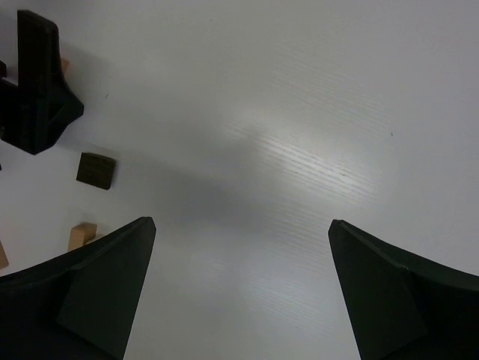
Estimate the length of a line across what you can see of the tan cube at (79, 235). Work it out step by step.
Real size ≈ 2.9 cm
Edge pixels: (69, 240), (96, 227)
Size in pixels = √((96 - 69)² + (240 - 227)²) = 30 px
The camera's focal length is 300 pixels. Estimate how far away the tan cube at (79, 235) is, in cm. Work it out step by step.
Distance = focal length · real size / size in pixels = 300 · 2.9 / 30 = 29.0 cm
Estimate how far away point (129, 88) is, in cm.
29.5
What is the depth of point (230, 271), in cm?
31.7
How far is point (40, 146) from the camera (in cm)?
24.0
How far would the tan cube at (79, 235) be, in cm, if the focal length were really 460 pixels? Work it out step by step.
Distance = focal length · real size / size in pixels = 460 · 2.9 / 30 = 44.5 cm
